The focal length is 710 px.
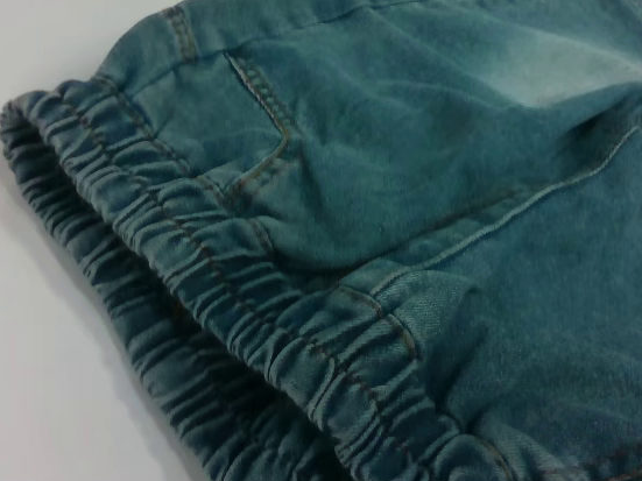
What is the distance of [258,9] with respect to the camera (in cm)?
33.0

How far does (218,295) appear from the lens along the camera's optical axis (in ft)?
0.676

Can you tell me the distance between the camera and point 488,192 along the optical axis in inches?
11.35

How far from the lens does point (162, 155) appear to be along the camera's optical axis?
240mm

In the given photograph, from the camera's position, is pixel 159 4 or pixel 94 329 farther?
pixel 159 4

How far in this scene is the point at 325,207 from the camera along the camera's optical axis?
0.833ft

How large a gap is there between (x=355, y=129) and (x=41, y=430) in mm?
168

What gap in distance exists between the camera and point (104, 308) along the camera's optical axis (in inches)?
8.90

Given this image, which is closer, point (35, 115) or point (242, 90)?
point (35, 115)

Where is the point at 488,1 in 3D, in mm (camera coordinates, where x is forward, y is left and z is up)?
(461, -108, 154)

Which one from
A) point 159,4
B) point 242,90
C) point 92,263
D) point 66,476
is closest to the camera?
point 66,476

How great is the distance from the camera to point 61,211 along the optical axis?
0.238 meters

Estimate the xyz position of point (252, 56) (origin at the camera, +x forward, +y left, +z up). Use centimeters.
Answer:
(30.9, 3.0, 8.0)

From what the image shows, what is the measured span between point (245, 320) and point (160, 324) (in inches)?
1.20

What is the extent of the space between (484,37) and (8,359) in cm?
32.2

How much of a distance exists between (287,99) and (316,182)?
0.053 metres

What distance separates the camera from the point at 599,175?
1.013ft

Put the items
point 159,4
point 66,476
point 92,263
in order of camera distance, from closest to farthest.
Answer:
1. point 66,476
2. point 92,263
3. point 159,4

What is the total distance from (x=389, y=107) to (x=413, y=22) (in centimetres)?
10.8

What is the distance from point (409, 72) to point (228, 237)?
0.580 ft

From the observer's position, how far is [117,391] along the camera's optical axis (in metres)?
0.209

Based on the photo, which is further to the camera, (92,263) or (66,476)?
(92,263)

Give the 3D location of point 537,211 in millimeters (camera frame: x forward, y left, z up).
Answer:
(284, -86, 12)
